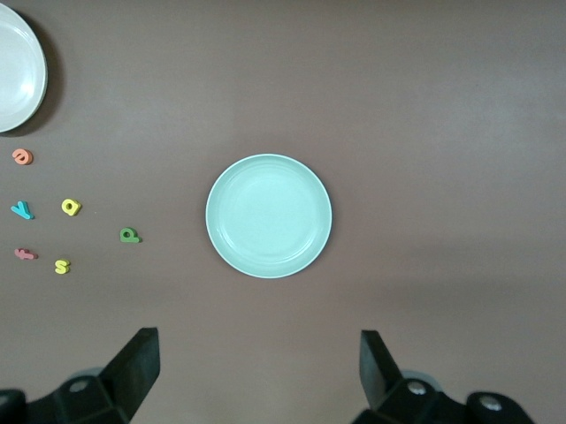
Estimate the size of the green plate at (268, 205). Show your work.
Real span ≈ 19.7 cm
Opposite edges: (206, 215), (331, 215)
Span in the image = 331 - 206 = 125 px
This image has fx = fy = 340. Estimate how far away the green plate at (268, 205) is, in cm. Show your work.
Depth = focal length · real span / span in the image = 340 · 19.7 / 125 = 53.6 cm
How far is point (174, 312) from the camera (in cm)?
59.4
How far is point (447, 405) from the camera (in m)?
0.10
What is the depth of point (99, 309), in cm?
59.9
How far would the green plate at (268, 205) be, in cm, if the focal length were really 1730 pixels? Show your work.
Depth = focal length · real span / span in the image = 1730 · 19.7 / 125 = 272.6 cm
